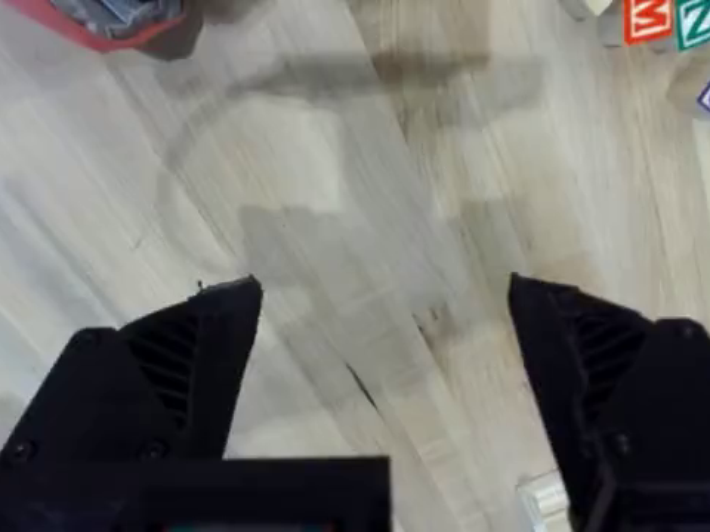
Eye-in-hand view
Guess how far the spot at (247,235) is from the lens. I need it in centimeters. about 35.5 centimeters
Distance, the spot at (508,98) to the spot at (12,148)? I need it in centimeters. about 29.6 centimeters
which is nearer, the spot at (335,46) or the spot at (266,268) the spot at (335,46)
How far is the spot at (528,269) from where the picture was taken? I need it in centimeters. about 38.6 centimeters
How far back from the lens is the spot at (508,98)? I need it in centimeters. about 33.5 centimeters
